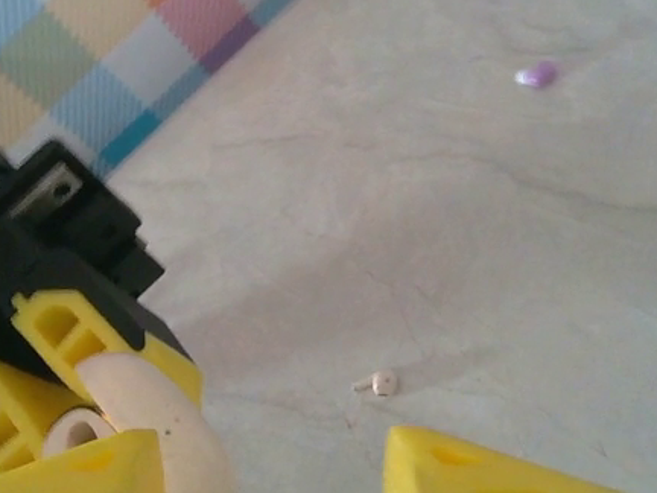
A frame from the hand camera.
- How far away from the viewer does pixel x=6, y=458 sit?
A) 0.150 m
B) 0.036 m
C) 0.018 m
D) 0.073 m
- A
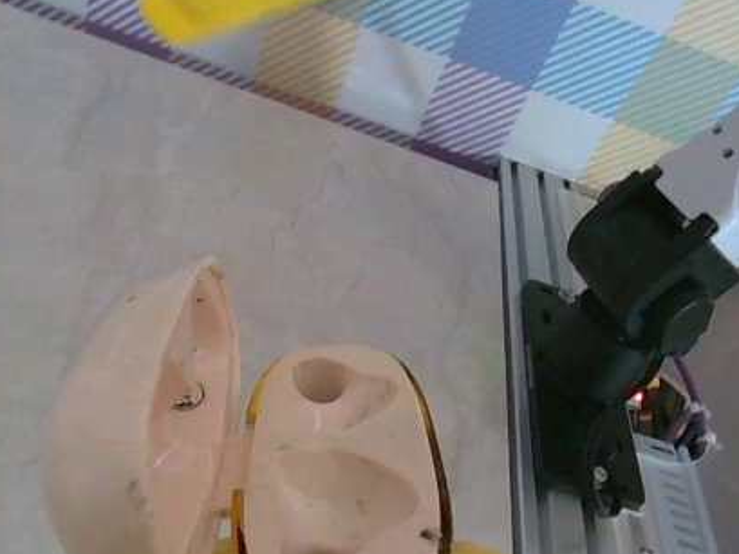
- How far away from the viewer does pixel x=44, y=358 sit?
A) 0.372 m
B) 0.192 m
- A
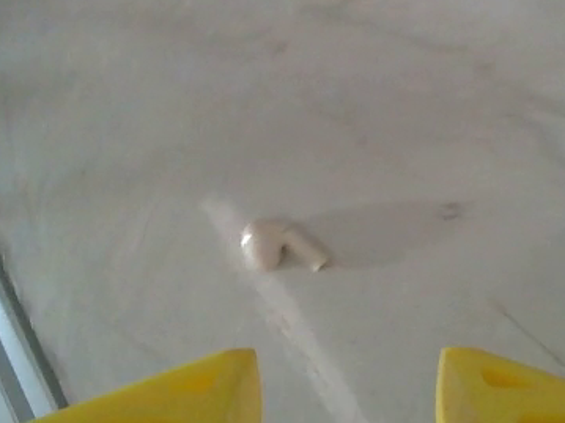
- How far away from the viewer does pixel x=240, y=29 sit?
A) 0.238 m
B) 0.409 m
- A
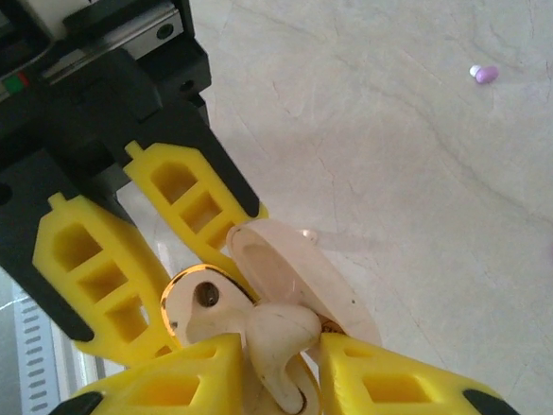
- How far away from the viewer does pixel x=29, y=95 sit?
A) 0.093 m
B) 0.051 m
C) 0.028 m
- A
